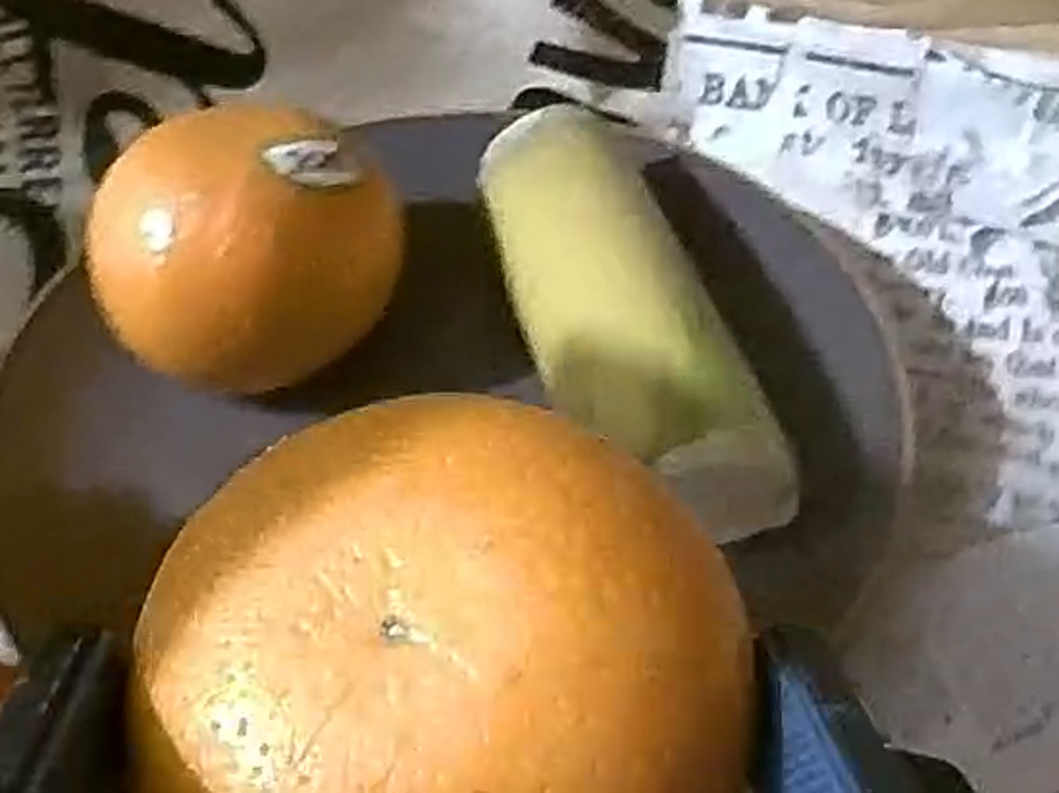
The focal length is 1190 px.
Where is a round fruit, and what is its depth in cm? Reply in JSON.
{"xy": [443, 657], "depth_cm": 9.7}
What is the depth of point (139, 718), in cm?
10.4
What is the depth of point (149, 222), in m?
0.235
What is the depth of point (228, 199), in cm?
23.0
